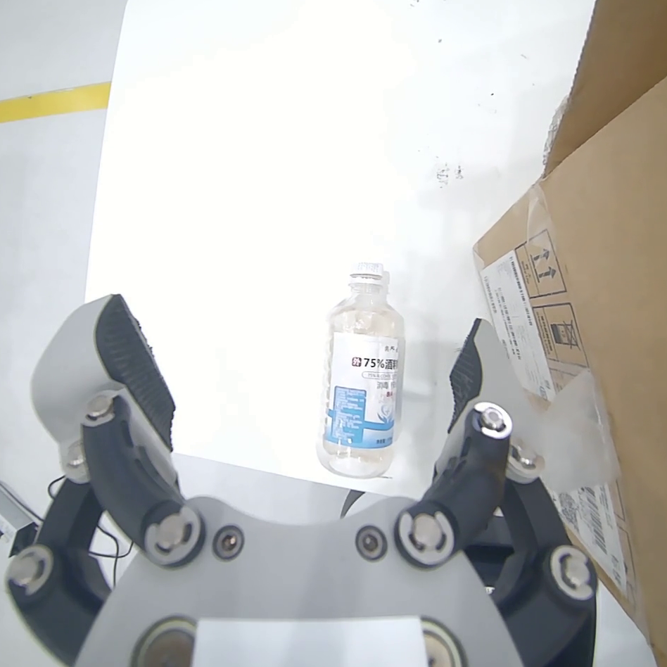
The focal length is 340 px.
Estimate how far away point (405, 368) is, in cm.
32.2
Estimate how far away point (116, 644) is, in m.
0.05
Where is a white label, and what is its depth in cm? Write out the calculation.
Location: (364, 363)
Endpoints: (357, 447), (367, 335)
Span in the image = √((367 − 357)² + (447 − 335)²) = 112 px
Real span ≈ 8.9 cm
Distance from the camera = focal length × real span ÷ span in the image = 340 × 8.9 ÷ 112 = 27.0 cm
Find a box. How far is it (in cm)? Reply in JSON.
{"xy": [627, 267], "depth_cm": 11.4}
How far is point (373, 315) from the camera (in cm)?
28.0
